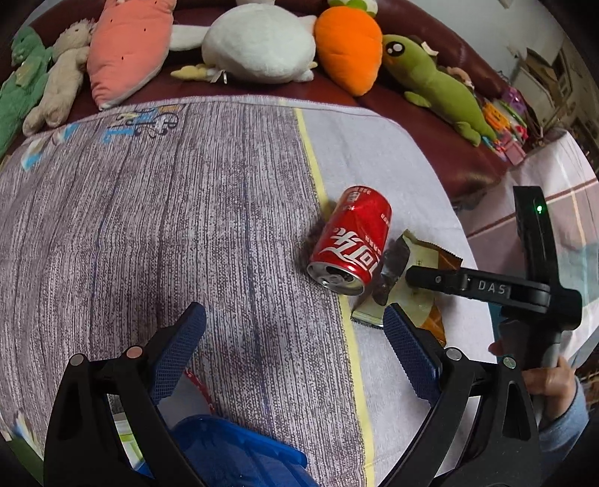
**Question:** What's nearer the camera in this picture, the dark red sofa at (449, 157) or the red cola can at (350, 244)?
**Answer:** The red cola can is closer.

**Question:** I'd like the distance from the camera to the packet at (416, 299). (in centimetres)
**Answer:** The depth is 17.9 cm.

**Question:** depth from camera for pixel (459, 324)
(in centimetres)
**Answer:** Maybe 22.9 cm.

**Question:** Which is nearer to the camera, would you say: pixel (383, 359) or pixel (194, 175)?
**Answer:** Pretty sure it's pixel (383, 359).

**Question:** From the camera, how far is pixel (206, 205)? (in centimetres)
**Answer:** The camera is 22.2 cm from pixel (206, 205).

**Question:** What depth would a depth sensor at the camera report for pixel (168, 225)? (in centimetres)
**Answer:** 20.3 cm from the camera.

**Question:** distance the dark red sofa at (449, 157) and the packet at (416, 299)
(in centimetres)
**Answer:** Close to 61.3 cm.

